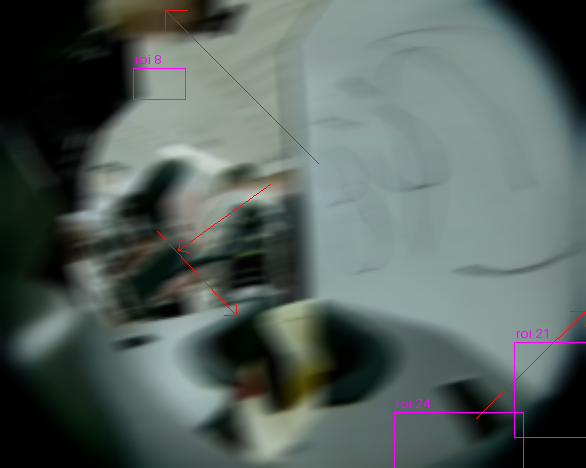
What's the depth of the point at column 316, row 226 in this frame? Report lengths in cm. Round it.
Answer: 18
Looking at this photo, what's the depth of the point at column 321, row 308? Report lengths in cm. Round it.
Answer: 7
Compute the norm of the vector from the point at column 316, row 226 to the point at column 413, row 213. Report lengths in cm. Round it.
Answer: 11
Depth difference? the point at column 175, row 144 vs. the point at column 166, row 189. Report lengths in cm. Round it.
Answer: 137
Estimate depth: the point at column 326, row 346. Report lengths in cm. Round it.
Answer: 6
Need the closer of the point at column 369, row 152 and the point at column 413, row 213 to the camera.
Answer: point at column 413, row 213
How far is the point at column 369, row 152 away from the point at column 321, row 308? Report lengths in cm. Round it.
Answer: 13
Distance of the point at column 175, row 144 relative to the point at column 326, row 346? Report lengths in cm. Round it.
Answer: 266
